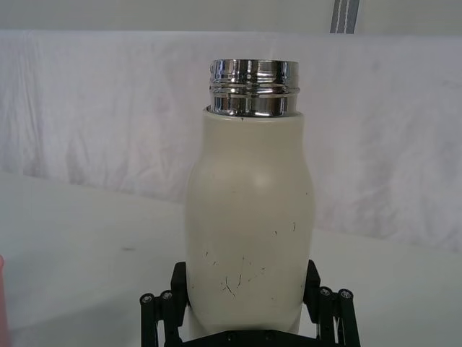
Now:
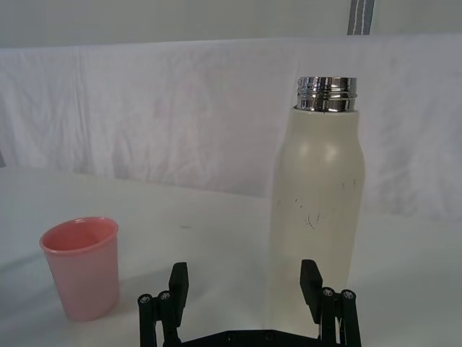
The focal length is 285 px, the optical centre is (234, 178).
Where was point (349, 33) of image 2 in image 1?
[330, 33]
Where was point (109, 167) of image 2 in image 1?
[62, 169]
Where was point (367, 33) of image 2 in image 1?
[350, 33]
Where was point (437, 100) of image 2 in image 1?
[424, 111]
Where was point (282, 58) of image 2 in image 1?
[253, 55]
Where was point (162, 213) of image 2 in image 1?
[104, 228]
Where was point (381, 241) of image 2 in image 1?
[354, 272]
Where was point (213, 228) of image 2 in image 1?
[159, 249]
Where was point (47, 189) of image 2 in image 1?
out of view
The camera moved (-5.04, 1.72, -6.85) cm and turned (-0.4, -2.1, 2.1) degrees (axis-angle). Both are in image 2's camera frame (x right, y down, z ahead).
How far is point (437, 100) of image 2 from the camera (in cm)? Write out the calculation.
In image 1: (424, 111)
Lens distortion: small
Corrected for the turn = (424, 111) rotated by (0.4, 2.1, -2.1) degrees = (437, 100)
Disparity in x = 437 − 437 = 0 px, too small to triangulate
Estimated depth ≈ 49.0 cm
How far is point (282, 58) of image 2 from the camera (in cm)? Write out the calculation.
In image 1: (253, 55)
Lens distortion: small
Corrected for the turn = (253, 55) rotated by (0.4, 2.1, -2.1) degrees = (259, 51)
Disparity in x = 259 − 282 = -23 px
Pixels from centre = 259 − 234 = 25 px
Depth = (focal length × move right − pixels from centre × move ahead) ÷ disparity = (285 × (-5.04) − 25 × (-6.85)) ÷ (-23) = (-1436.4 − (-171.25)) ÷ (-23) = -1265.15 ÷ (-23) = 55.0 cm
